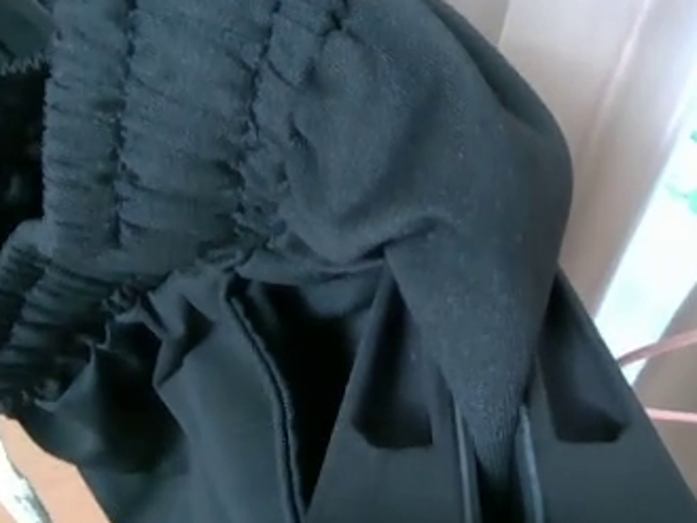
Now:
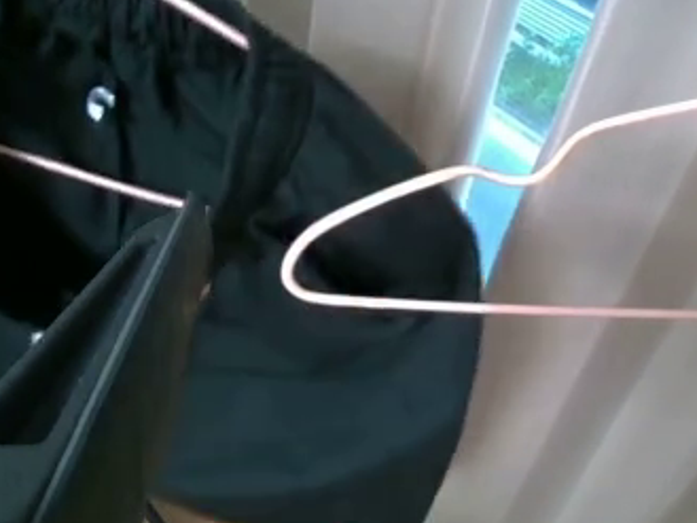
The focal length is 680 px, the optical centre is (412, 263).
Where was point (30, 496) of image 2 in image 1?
on the gripper
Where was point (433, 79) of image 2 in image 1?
[603, 149]
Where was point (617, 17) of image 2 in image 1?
out of view
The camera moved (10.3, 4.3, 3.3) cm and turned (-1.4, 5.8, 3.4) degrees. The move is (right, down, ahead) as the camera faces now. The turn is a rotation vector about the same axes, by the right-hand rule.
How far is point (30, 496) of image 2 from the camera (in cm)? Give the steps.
Match in image 1: it moves with the camera, so can't triangulate
Depth by eye ≈ 7.9 cm
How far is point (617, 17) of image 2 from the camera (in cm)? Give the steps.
Match in image 1: out of view, so can't triangulate
Depth by eye ≈ 51.2 cm
